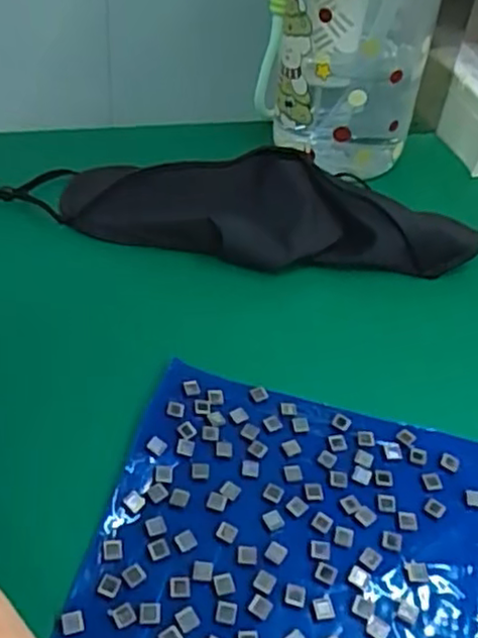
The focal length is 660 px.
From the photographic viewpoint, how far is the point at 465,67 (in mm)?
414

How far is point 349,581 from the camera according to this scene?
223 mm

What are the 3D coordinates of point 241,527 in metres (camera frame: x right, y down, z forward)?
(0.001, 0.072, 0.234)

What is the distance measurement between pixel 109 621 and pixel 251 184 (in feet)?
0.70

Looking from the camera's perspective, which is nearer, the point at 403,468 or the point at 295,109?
the point at 403,468

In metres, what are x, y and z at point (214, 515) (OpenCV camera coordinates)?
(-0.009, 0.069, 0.236)

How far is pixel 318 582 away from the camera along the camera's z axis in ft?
0.73

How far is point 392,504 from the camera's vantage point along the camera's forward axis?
0.804 feet

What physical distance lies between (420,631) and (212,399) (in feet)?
0.36

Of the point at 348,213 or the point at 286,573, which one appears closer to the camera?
the point at 286,573

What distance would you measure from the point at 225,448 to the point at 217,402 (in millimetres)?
23

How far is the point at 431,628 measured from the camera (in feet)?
0.71

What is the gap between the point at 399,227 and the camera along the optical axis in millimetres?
329

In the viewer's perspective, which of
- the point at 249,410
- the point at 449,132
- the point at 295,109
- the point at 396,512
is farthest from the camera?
the point at 449,132

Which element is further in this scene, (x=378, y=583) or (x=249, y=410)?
(x=249, y=410)

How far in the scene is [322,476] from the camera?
254mm

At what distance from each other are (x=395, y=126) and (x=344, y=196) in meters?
0.08

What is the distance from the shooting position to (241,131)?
17.82 inches

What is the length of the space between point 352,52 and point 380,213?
112 millimetres

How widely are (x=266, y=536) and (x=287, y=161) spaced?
19.5 centimetres

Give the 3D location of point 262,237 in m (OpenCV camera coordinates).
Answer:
(0.012, -0.041, 0.330)

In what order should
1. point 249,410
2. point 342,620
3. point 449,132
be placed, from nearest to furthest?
point 342,620
point 249,410
point 449,132

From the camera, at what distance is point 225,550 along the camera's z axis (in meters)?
0.23
